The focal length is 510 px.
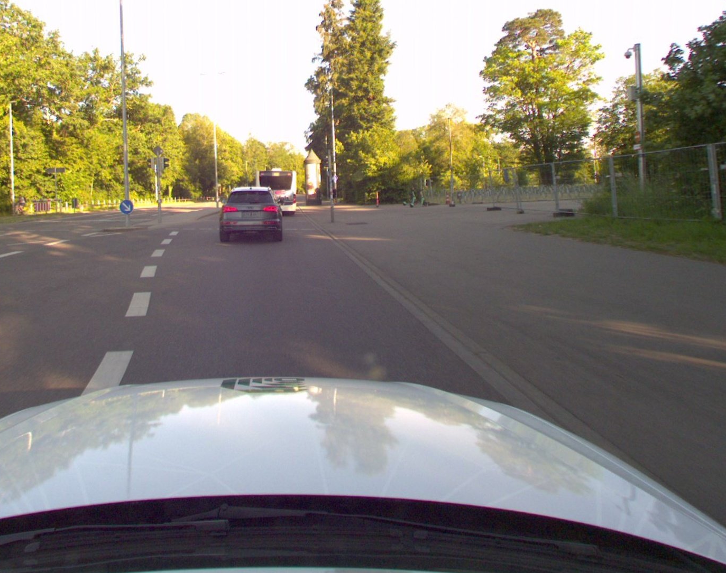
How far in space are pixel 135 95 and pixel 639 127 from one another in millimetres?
66715

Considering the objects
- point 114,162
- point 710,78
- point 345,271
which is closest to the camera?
point 345,271

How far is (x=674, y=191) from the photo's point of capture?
16.4 m

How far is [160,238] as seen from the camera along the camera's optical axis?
14.9 m

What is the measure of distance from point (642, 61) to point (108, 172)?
57.2m

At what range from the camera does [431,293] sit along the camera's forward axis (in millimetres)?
7399

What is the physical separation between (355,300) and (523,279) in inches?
103

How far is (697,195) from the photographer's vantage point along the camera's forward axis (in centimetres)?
1430

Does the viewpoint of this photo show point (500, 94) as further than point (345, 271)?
Yes

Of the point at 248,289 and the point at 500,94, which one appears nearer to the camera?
the point at 248,289

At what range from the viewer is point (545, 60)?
5847 cm

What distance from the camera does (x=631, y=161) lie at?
71.0 feet

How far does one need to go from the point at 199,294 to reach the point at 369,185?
37.0m

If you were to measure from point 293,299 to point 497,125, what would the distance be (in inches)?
2668

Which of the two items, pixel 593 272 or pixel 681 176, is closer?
pixel 593 272

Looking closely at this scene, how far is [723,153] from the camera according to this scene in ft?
47.7

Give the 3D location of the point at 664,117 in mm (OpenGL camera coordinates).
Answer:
(7961, 4643, -15333)

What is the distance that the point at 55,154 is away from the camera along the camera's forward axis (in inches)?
1978

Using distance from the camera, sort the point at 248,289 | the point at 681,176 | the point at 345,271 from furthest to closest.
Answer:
the point at 681,176
the point at 345,271
the point at 248,289

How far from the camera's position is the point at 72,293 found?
22.7ft

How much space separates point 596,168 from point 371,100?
43.5 meters

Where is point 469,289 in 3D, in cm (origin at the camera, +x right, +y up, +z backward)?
(135, 1, -758)

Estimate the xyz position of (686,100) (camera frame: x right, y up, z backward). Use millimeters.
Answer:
(8218, 4904, -14770)
